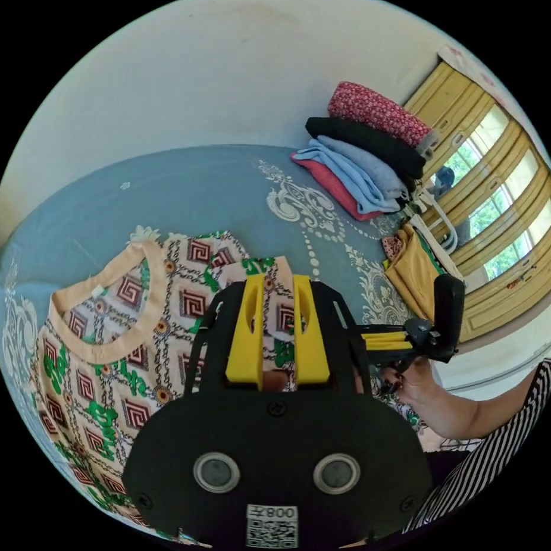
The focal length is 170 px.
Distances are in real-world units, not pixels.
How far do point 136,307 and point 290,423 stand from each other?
212mm

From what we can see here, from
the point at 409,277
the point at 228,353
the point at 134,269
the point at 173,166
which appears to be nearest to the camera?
the point at 228,353

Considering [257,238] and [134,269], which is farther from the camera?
[257,238]

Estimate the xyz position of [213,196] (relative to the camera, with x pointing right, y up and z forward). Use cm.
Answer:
(-11.5, 14.6, 28.1)

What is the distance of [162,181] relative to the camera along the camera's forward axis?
24.7 cm

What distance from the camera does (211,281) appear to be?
0.702 ft

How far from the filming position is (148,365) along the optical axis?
0.137 m

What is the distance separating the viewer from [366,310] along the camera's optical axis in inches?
12.00

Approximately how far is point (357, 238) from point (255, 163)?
0.338 m

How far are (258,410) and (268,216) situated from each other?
0.313 metres

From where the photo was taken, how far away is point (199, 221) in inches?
9.64

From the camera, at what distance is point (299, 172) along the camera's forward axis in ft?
1.518

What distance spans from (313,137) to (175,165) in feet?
1.387

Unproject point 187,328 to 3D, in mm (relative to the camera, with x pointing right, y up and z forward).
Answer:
(-104, -62, 176)

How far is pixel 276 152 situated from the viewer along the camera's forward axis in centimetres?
47.7

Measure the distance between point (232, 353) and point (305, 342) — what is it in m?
0.034

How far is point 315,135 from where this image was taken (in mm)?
421

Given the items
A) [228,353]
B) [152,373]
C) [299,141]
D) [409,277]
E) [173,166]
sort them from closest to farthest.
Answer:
[228,353]
[152,373]
[173,166]
[409,277]
[299,141]

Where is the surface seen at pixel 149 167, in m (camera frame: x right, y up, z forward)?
(-0.263, 0.226, 0.248)

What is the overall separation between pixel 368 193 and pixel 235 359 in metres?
0.484

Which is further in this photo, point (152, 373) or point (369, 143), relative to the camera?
point (369, 143)

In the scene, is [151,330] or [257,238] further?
[257,238]

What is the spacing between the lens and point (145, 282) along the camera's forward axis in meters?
0.177
